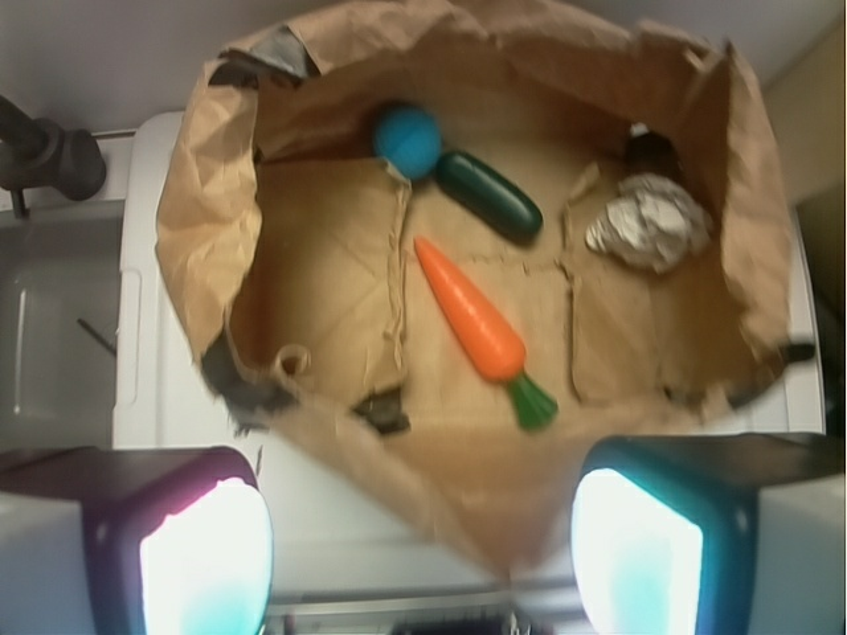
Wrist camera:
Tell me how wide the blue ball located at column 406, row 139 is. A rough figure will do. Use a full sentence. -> A gripper closing on the blue ball located at column 406, row 139 needs an opening of about 4cm.
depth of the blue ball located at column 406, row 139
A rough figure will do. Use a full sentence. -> The z-distance from the camera to the blue ball located at column 406, row 139 is 24cm.
